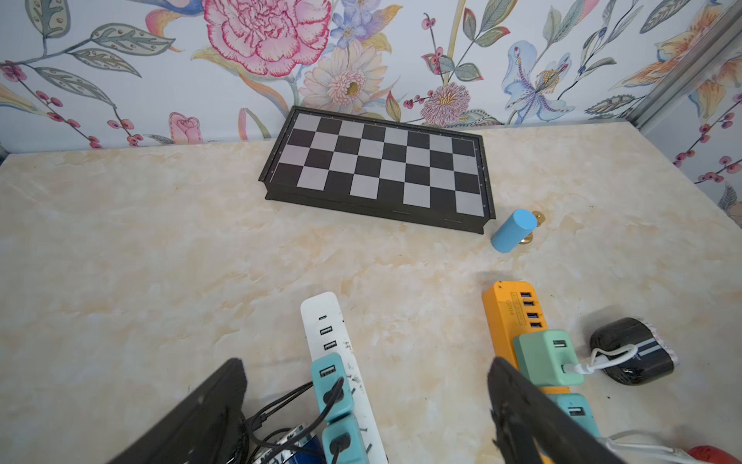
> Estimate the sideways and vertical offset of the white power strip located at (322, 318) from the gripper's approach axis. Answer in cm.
It's 5 centimeters left and 11 centimeters down.
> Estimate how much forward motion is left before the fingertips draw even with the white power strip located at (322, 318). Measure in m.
0.14 meters from the fingertips.
